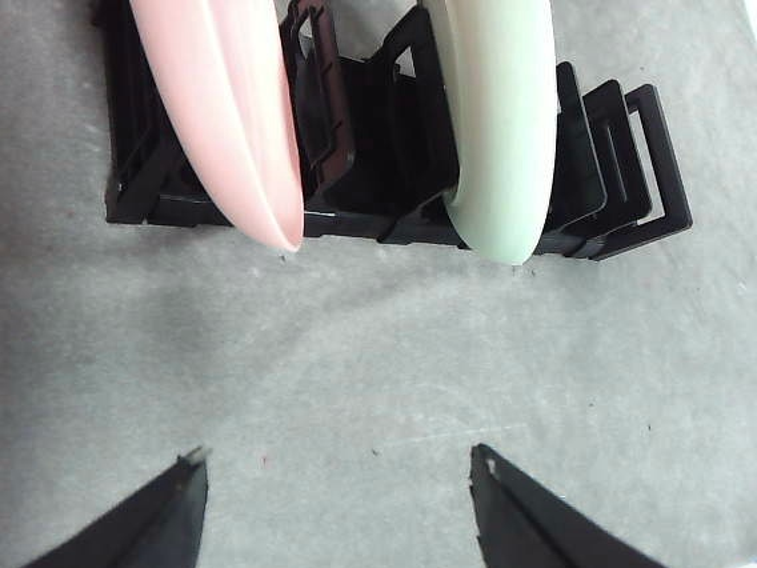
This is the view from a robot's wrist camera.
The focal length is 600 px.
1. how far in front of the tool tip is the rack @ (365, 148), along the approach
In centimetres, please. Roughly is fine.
27 centimetres.
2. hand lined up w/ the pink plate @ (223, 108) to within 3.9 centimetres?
No.
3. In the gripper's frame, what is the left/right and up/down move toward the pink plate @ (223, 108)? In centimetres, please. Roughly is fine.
4 centimetres left, 7 centimetres up.
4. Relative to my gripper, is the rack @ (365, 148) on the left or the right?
Right.
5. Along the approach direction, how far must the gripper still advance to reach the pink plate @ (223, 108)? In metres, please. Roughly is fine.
0.08 metres.
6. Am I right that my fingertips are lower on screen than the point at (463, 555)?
No.
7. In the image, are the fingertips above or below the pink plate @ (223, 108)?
Below.
